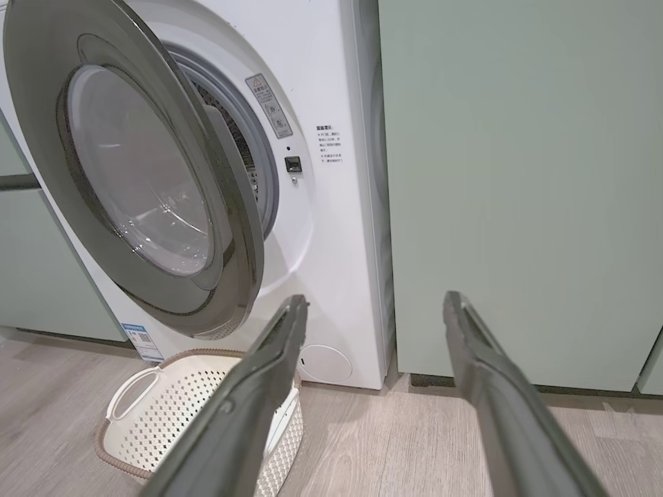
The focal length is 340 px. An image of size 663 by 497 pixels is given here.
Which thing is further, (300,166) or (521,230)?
(300,166)

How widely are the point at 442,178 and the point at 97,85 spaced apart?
498mm

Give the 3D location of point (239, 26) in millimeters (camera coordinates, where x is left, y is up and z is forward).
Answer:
(110, 267, 414)

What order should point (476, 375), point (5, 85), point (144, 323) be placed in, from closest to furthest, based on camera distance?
1. point (476, 375)
2. point (5, 85)
3. point (144, 323)

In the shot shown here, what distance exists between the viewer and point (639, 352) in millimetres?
480

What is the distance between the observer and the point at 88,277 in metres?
0.772

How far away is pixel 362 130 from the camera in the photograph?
440 millimetres

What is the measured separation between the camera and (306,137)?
1.493ft

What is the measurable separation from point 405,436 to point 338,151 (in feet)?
1.719

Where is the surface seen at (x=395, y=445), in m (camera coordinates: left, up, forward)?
(-0.116, -0.360, 0.601)

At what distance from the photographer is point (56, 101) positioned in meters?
0.526

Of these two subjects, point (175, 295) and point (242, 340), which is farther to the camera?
point (242, 340)

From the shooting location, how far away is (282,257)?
23.48 inches

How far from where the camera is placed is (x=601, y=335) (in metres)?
0.484

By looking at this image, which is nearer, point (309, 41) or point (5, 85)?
point (309, 41)

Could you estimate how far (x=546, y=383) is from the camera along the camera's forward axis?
56.3 cm

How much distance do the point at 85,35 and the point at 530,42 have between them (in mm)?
495

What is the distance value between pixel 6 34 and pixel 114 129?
16.4 cm

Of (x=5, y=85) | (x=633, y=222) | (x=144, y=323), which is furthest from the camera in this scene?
(x=144, y=323)

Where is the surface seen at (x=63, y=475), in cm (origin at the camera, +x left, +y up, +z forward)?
(51.5, -43.7, 67.6)

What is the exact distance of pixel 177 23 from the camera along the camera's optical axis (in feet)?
1.463

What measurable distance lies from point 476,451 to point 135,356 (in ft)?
2.883

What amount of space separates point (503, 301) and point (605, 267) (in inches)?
5.82
